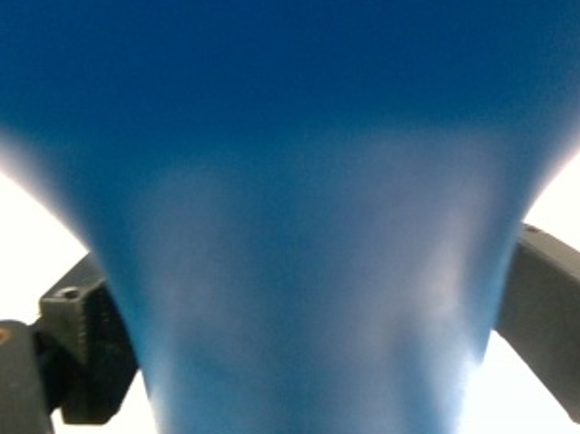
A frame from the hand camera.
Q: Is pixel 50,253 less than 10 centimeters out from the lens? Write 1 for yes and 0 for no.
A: 0
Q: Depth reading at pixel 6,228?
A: 22.8 centimeters
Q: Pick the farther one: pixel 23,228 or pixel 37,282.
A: pixel 23,228
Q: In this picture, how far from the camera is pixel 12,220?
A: 23.2 centimeters
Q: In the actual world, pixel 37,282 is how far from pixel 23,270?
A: 1.3 centimeters
